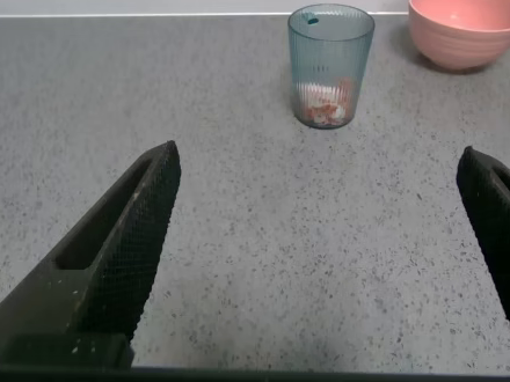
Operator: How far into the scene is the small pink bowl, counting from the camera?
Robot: Roughly 20.7 in
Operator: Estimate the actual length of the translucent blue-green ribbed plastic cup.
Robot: Roughly 5.2 in
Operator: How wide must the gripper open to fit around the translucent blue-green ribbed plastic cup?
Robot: Roughly 2.8 in
